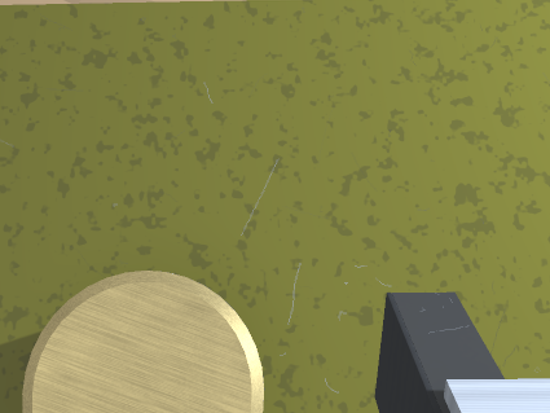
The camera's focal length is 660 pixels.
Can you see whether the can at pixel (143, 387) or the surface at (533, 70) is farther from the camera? Looks like the surface at (533, 70).
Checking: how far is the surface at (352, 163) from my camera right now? Looks like 0.336 metres.
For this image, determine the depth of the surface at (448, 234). About 0.333 metres.
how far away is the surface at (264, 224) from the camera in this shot Around 0.326 metres.
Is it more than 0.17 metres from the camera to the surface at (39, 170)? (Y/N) Y
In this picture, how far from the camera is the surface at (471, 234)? Roughly 0.334 metres from the viewpoint.
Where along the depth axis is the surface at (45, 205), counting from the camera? It's 0.318 metres away.
